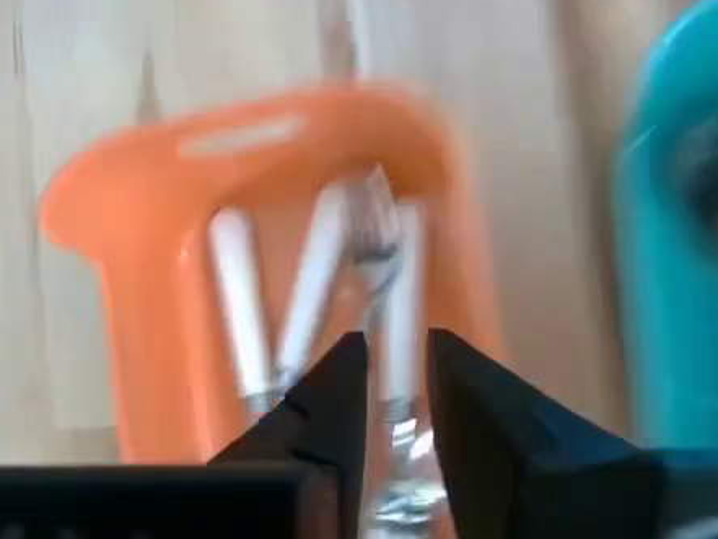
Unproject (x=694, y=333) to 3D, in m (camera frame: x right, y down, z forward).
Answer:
(0.133, 0.025, 0.212)

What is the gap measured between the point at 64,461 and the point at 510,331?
0.729 ft

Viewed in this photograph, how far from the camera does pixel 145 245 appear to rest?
0.223 metres

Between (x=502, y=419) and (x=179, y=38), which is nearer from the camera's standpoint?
(x=502, y=419)

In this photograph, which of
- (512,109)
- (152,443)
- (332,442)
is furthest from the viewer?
(512,109)

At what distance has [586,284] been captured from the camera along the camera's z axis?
221 mm

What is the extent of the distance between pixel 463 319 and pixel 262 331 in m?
0.087

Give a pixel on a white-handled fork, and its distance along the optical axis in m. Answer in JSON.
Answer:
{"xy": [389, 321], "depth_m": 0.228}

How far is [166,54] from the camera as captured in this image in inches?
10.17

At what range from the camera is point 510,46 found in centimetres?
23.2

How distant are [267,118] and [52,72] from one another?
168 mm

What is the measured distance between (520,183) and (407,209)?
0.164 ft

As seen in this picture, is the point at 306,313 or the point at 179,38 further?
the point at 179,38

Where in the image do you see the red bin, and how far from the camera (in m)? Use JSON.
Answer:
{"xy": [126, 310], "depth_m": 0.210}

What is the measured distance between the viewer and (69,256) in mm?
261

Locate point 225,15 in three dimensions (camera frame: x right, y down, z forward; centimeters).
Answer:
(-6.5, -12.4, 25.4)

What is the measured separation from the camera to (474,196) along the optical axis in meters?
0.231

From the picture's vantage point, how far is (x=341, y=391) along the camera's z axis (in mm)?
76

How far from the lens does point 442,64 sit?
0.775ft
